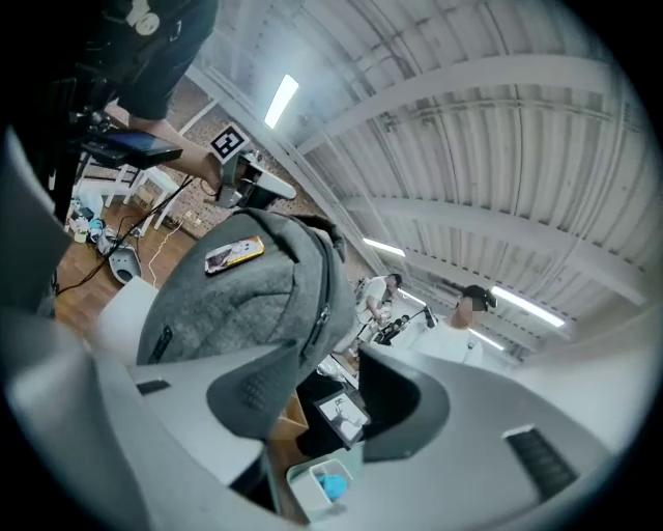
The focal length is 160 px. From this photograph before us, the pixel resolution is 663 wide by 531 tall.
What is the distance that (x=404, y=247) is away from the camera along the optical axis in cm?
387.9

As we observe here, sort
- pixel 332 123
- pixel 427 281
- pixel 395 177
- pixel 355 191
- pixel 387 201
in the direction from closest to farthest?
1. pixel 332 123
2. pixel 395 177
3. pixel 387 201
4. pixel 355 191
5. pixel 427 281

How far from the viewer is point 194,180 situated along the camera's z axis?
2161 mm

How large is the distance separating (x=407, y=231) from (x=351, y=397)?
3.380 meters

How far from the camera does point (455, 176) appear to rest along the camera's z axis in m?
1.424

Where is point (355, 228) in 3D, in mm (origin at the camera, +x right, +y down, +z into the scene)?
(653, -896, 3848)

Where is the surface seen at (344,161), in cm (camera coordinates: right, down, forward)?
(22.9, -162.4, 219.8)

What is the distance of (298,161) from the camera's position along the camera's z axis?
2.870 metres

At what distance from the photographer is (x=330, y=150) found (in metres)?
2.536

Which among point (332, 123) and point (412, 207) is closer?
point (332, 123)

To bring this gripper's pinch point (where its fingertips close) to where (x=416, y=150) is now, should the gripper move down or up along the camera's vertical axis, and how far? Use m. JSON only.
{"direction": "up", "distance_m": 1.438}

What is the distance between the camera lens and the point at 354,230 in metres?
4.036

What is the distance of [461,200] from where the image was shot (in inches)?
63.75

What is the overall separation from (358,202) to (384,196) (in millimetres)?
664

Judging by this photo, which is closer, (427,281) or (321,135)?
(321,135)

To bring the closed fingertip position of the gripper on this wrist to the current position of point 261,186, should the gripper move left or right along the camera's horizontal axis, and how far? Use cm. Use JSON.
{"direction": "left", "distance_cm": 12.3}

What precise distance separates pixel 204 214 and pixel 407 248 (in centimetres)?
471.3

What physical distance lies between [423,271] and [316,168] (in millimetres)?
3825

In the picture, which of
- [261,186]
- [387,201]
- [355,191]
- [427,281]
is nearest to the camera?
[261,186]

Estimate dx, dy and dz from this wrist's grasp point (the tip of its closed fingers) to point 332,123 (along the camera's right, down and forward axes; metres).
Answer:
(0.034, -1.867, 1.511)

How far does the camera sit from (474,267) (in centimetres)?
237.5

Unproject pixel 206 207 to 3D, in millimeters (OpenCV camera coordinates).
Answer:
(-2408, -1100, 2489)

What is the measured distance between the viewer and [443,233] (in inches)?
94.16

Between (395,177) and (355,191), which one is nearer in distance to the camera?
(395,177)

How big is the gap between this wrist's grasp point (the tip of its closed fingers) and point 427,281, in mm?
4891

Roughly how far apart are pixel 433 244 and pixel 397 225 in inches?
34.54

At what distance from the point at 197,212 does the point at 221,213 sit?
1.565ft
